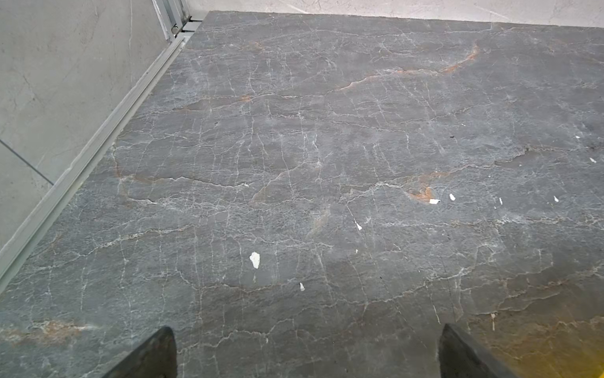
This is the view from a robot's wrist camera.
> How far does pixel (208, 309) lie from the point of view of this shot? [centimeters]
15.3
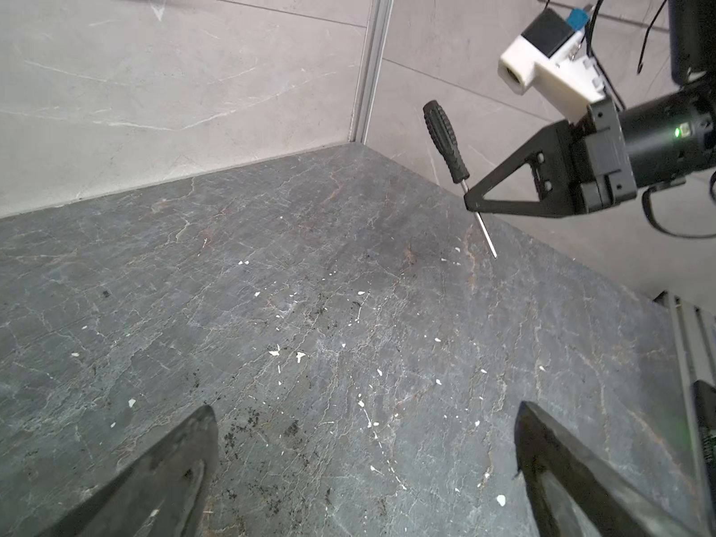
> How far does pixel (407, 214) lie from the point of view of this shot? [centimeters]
54.7
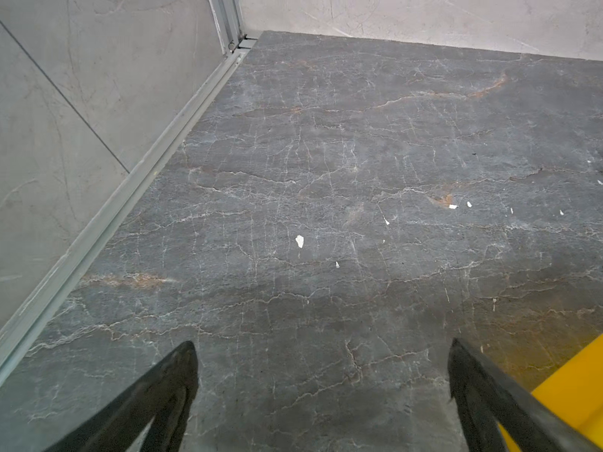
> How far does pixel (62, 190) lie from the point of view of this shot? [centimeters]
26.1
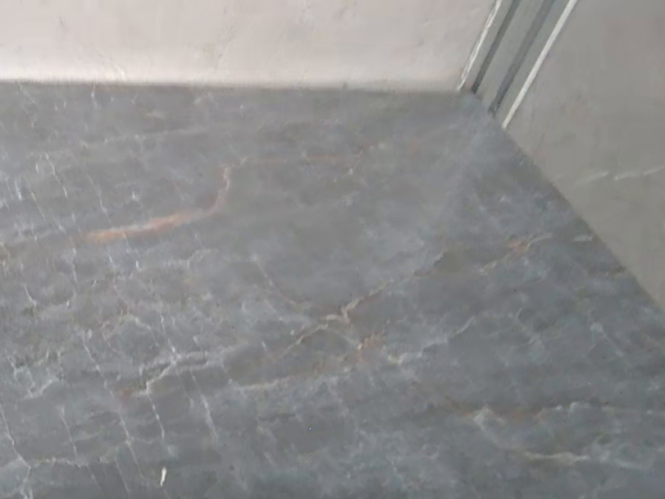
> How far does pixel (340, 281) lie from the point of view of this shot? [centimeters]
30.6
